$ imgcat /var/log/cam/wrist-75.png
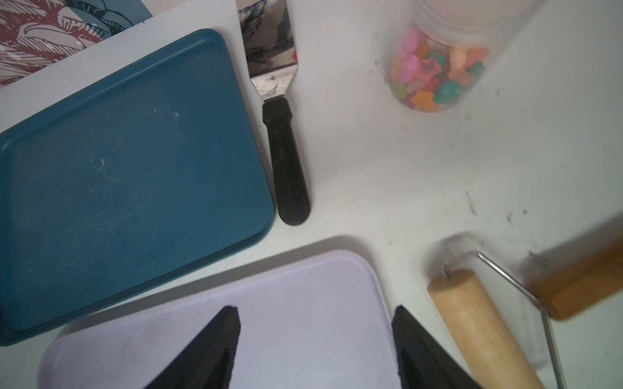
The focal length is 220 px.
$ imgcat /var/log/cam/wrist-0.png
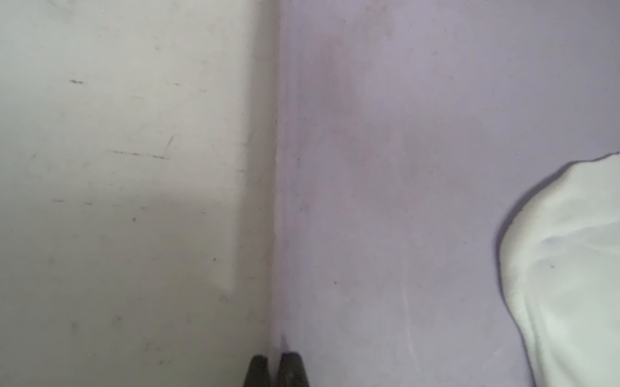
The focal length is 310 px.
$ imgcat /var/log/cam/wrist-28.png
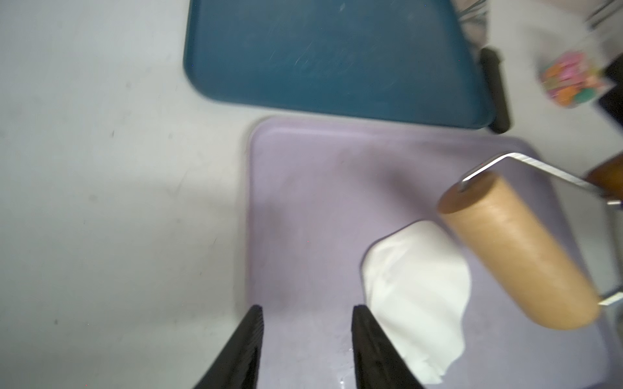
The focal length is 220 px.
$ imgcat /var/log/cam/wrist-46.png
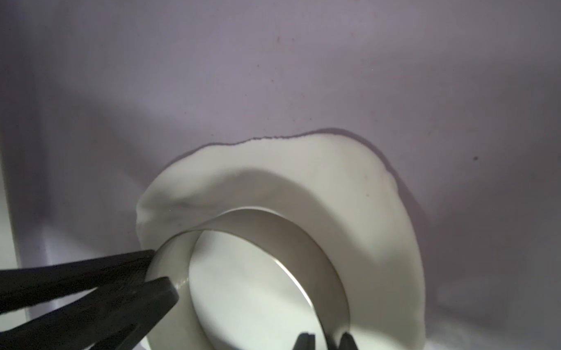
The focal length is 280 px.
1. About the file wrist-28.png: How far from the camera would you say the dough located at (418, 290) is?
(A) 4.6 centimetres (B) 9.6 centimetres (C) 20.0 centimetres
C
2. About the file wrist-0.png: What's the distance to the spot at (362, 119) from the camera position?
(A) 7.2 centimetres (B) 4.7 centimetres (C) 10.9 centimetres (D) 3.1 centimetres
C
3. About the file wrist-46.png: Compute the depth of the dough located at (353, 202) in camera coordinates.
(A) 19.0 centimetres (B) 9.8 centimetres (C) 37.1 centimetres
B
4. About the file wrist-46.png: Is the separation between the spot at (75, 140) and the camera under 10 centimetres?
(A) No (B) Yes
A
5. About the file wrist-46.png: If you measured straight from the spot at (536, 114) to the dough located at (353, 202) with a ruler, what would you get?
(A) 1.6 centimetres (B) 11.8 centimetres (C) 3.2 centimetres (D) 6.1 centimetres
D
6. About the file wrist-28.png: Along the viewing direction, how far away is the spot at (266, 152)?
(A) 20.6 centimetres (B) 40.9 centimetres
A
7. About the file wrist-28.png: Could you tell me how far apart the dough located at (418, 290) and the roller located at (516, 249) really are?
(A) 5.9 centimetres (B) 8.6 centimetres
B
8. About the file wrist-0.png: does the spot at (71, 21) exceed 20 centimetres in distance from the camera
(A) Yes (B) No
B
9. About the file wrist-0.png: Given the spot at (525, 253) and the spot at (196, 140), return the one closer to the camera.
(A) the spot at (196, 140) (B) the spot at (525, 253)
A
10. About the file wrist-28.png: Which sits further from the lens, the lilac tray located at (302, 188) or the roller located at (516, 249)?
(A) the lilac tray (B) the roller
A
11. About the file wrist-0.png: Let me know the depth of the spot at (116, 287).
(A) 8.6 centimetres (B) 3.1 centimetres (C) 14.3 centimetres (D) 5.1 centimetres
A
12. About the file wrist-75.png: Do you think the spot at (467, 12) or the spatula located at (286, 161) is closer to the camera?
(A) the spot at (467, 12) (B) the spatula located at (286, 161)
A
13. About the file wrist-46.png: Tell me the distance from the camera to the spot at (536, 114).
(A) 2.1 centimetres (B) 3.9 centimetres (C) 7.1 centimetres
C
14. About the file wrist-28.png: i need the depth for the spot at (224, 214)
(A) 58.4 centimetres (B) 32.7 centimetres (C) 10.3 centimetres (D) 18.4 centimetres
D
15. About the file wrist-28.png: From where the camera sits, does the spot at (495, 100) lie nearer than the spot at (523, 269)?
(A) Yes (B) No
B
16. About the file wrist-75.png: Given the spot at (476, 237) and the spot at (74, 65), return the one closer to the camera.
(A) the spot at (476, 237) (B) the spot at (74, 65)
A
